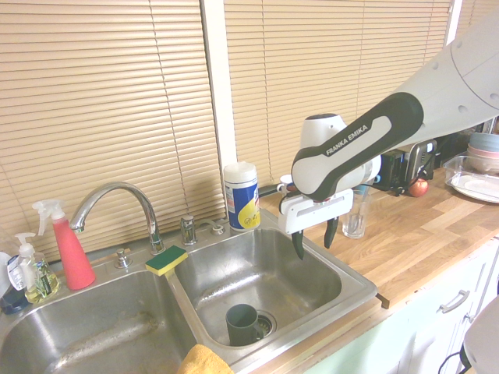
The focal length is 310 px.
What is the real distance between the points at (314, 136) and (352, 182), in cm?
12.9
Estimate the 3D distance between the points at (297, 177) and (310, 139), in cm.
11.8
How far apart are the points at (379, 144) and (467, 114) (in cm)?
10.6
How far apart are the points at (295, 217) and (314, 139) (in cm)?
18.0
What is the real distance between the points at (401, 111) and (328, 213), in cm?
37.4
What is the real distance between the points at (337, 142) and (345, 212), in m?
0.32
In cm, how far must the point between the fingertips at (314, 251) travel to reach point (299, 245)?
7.2
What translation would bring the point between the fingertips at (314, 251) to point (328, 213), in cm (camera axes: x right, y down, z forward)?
2.2, -10.1, -5.3
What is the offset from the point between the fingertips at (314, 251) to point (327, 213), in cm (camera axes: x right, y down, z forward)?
1.8, -10.1, -5.6
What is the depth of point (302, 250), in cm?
75.9
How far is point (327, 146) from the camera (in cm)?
50.6
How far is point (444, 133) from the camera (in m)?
0.42
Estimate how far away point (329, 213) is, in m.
0.74
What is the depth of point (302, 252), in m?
0.76
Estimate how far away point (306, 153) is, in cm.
55.1
